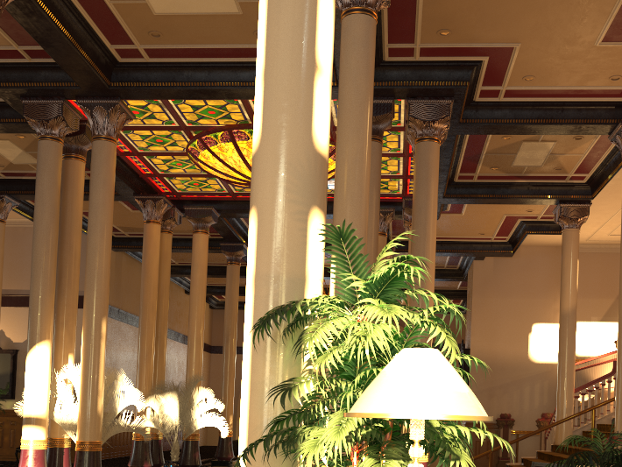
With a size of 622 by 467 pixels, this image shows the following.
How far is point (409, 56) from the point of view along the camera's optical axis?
10831mm

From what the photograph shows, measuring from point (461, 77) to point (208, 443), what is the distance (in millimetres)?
24852

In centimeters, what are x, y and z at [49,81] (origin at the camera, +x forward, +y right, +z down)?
(1160, -370, -207)

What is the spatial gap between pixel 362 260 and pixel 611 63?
29.2 feet

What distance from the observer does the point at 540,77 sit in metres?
11.2

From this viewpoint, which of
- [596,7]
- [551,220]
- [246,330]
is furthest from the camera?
[551,220]

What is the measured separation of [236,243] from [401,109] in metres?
8.98

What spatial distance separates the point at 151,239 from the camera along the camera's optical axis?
16474mm

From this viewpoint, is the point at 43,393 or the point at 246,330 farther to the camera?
the point at 43,393

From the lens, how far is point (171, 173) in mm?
16105

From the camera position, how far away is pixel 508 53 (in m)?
10.6

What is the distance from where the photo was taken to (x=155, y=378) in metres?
16.6

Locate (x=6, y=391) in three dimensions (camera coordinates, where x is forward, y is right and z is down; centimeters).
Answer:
(1970, -785, 406)

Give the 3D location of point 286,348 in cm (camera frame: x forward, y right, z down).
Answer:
(328, -10, 49)

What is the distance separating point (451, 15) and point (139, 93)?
4546 mm

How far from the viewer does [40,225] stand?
38.2 ft

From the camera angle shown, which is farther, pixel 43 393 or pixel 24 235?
pixel 24 235

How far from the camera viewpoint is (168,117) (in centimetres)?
1325

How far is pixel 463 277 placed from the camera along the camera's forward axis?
2426 cm

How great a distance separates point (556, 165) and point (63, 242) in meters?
8.88

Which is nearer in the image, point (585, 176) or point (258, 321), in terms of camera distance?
point (258, 321)

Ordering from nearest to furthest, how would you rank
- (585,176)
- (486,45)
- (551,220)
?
(486,45) → (585,176) → (551,220)

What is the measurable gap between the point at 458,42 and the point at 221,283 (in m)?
19.3
